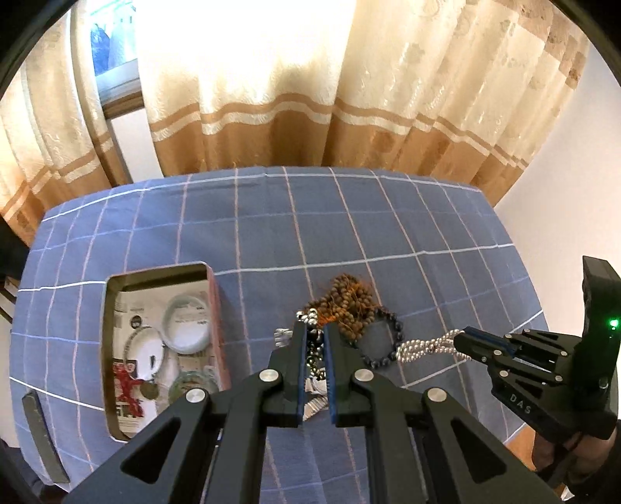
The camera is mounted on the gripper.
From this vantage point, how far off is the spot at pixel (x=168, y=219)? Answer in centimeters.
32.2cm
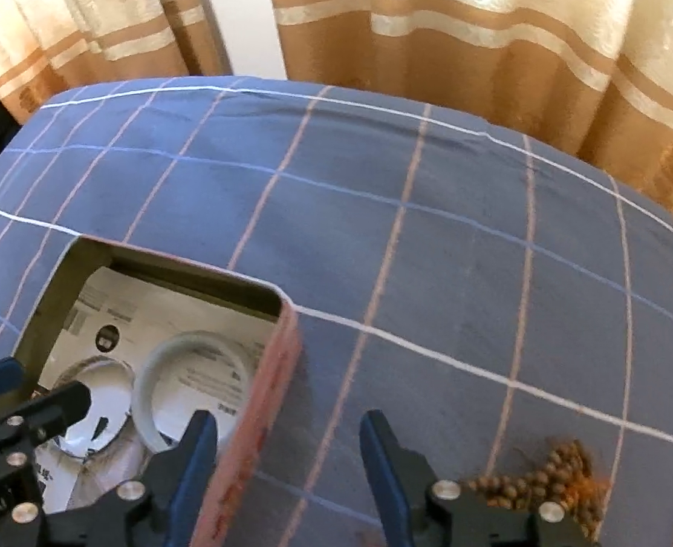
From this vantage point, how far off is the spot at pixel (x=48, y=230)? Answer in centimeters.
24.9cm
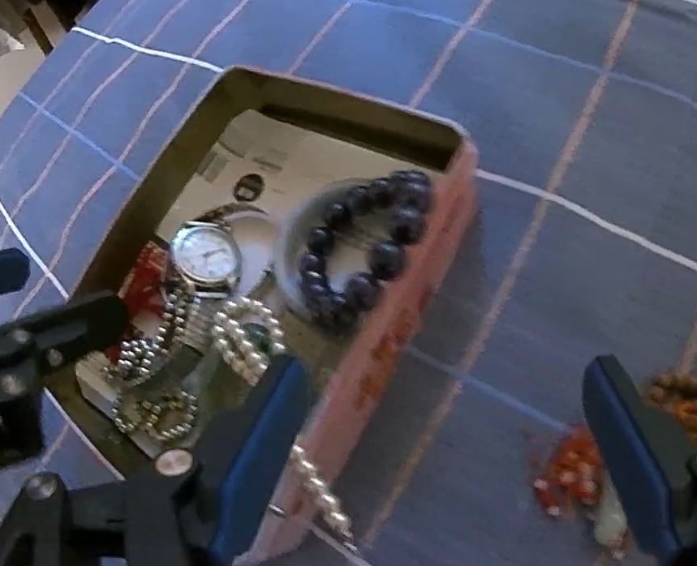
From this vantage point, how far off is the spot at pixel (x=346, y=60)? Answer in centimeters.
28.6cm
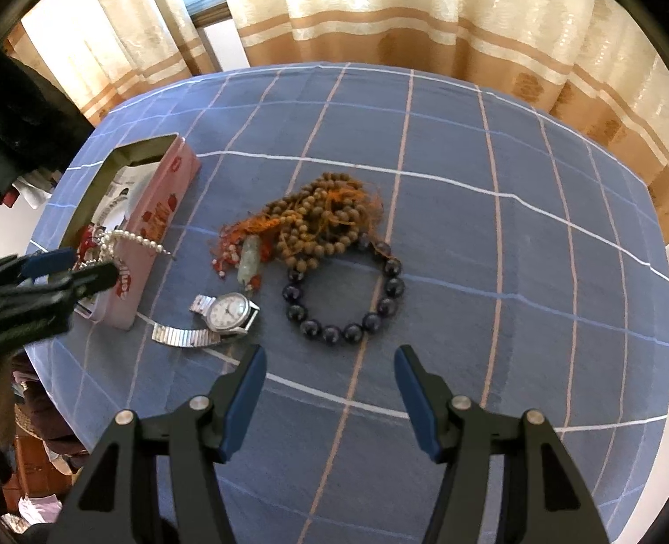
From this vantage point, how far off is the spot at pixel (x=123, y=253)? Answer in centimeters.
17.9cm
